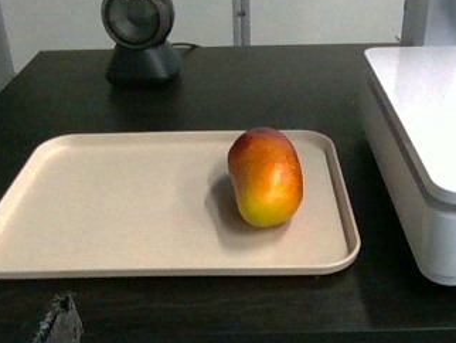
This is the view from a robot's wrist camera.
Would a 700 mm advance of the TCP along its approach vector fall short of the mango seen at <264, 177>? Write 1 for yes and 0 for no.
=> 0
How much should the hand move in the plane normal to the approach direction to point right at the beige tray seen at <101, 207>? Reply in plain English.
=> Shift 140 mm left and 210 mm down.
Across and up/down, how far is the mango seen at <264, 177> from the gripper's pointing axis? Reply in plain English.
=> Go 1 mm right and 160 mm down.
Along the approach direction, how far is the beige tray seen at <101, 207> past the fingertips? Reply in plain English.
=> 345 mm ahead.
